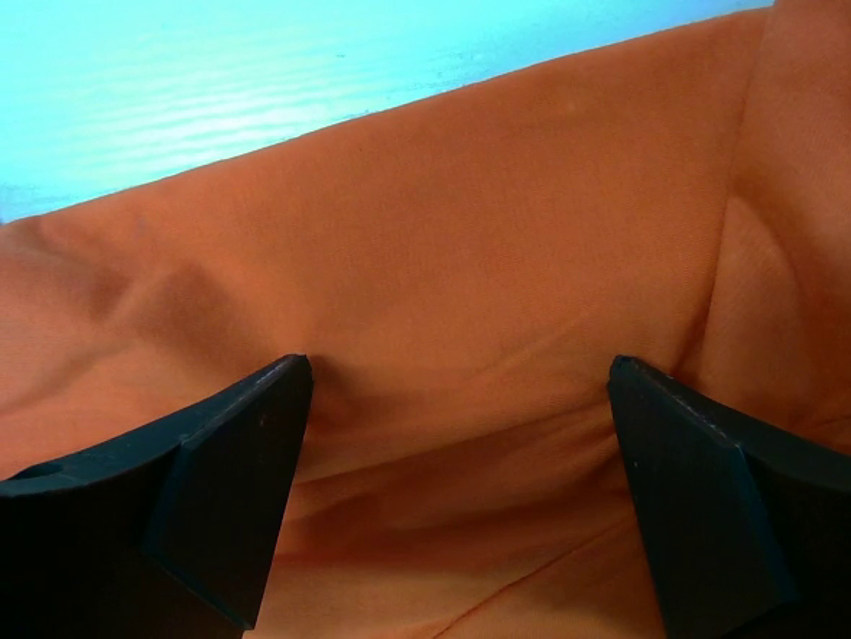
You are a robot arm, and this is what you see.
Input: If the gripper were to line up with the cloth at pixel (691, 198), would it shift left or right?
Output: right
Input: What's the along-axis gap between the gripper tips and the cloth at pixel (691, 198)? (Unit: centimeters)
Output: 2.4 cm
